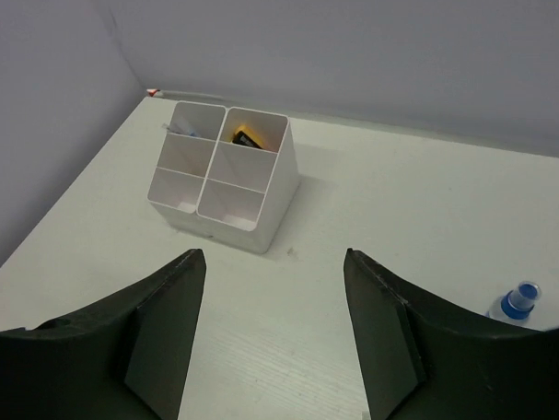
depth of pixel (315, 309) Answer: 0.466 m
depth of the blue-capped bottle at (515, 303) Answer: 0.318 m
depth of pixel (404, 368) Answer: 0.078 m
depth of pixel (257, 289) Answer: 0.498 m
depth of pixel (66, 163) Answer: 0.721 m
